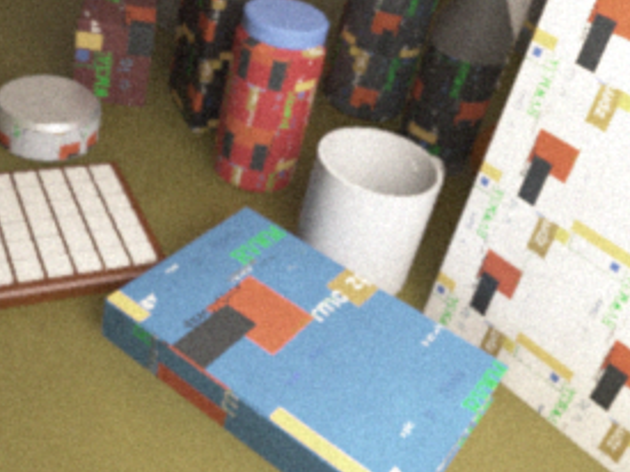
How far does the camera sit from pixel 489,65? Tell me briefly.
Answer: Looking through the camera, pixel 489,65 is about 70 cm away.
Find out if the jar at 383,30 is farther than 100 cm from the camera
(yes/no)
Answer: no
From where this photo was taken, how far away is the bottle at 461,67? Tell me briefly.
Answer: The bottle at 461,67 lies at roughly 70 cm from the camera.
In terms of distance from the camera, does pixel 475,14 exceed pixel 237,358? (yes/no)
Answer: yes
